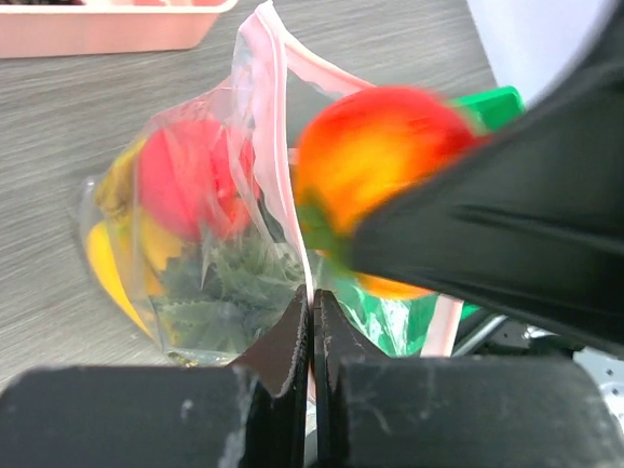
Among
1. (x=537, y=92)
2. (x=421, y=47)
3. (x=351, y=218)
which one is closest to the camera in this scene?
(x=351, y=218)

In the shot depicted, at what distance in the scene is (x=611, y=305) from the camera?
3.92 inches

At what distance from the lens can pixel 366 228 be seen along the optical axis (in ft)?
0.403

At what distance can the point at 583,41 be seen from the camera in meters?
0.585

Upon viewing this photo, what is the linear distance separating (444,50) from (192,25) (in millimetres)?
396

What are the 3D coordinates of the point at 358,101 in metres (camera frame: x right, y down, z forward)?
(0.016, -0.046, 0.148)

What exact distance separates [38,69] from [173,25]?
0.117 m

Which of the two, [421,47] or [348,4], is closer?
[348,4]

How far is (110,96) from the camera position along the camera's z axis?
1.258 feet

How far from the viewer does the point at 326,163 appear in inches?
5.63

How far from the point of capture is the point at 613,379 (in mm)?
390

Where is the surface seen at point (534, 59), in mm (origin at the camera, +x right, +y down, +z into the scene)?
(346, -270, 648)

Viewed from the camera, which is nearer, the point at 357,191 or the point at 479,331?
the point at 357,191

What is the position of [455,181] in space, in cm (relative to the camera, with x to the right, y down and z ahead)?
(3.7, -1.4, 11.0)

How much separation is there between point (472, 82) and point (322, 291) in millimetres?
609

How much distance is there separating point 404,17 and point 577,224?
572 millimetres

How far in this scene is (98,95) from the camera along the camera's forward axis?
14.93 inches

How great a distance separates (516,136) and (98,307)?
0.352 m

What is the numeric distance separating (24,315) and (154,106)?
0.688 feet

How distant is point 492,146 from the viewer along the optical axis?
10.4cm

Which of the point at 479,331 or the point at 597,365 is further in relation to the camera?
the point at 479,331

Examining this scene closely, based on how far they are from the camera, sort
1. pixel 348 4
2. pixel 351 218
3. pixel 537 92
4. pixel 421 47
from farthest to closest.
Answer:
pixel 537 92
pixel 421 47
pixel 348 4
pixel 351 218

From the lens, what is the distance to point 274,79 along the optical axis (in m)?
0.142
